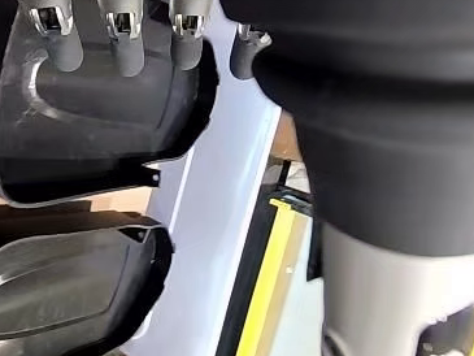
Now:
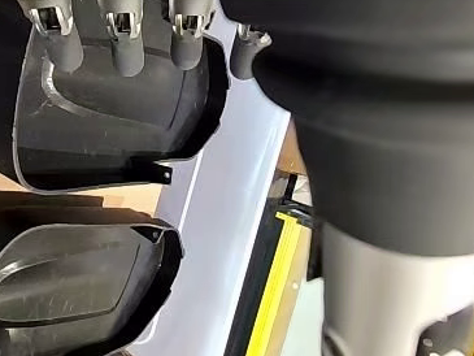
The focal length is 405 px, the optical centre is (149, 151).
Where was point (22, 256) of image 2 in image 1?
[7, 269]
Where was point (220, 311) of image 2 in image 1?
[212, 307]
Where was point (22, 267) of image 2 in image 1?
[8, 279]
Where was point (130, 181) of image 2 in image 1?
[117, 186]
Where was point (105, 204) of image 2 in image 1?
[93, 208]
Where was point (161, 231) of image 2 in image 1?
[147, 231]
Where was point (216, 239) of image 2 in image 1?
[207, 236]
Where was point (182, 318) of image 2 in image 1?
[175, 315]
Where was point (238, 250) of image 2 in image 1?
[229, 246]
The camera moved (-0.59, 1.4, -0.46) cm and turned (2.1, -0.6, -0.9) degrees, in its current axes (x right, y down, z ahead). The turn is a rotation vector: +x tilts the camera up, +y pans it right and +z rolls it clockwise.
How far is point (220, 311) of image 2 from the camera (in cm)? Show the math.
In image 1: (212, 307)
Lens distortion: small
Without the rotation = (212, 307) rotated by (-2.1, 0.6, 0.9) degrees = (215, 326)
Disparity in y = 326 - 311 = 15 px
Pixels from centre = 326 - 151 = 175 px
Depth = (focal length × move down - pixels from centre × move ahead) / disparity = (405 × 1.4 - 175 × (-0.46)) / 15 = (567 - (-80.5)) / 15 = 647.5 / 15 = 43.2 cm
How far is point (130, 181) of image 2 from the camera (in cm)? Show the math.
In image 1: (117, 186)
Lens distortion: small
Without the rotation = (117, 186) rotated by (-2.1, 0.6, 0.9) degrees = (120, 200)
Disparity in y = 200 - 181 = 19 px
Pixels from centre = 200 - 151 = 49 px
Depth = (focal length × move down - pixels from centre × move ahead) / disparity = (405 × 1.4 - 49 × (-0.46)) / 19 = (567 - (-22.54)) / 19 = 589.54 / 19 = 31.0 cm
